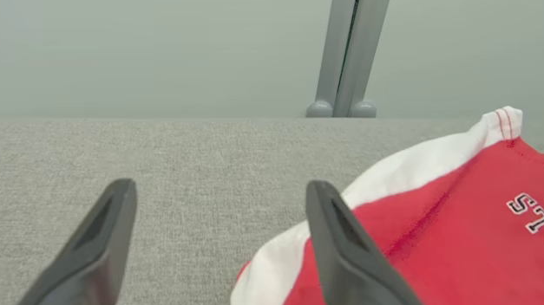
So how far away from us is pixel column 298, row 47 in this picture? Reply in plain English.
The camera is separated from pixel column 298, row 47 by 0.608 m.

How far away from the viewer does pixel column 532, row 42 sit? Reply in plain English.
The distance from the camera to pixel column 532, row 42 is 0.654 m.

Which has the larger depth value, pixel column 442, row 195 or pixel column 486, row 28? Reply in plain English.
Of the two, pixel column 442, row 195 and pixel column 486, row 28, the farther is pixel column 486, row 28.

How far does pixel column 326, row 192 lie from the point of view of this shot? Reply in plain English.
The distance between the lens and pixel column 326, row 192 is 0.099 m.

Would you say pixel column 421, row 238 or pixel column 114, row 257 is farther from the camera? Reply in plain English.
Of pixel column 421, row 238 and pixel column 114, row 257, the one with the larger depth is pixel column 421, row 238.

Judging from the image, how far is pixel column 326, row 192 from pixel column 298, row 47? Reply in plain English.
The Euclidean distance from pixel column 326, row 192 to pixel column 298, row 47 measures 0.533 m.

